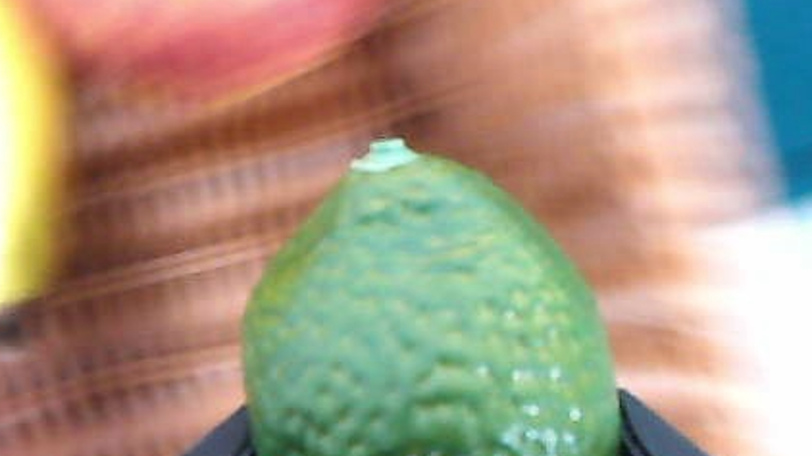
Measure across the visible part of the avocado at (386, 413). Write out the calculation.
True size: about 4.3 cm
Edge pixels: (250, 424), (617, 395)
Size in pixels = sqrt((617 - 250)^2 + (424 - 395)^2) = 368 px
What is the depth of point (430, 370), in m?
0.088
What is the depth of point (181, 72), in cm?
15.6
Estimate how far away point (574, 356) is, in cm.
9.6
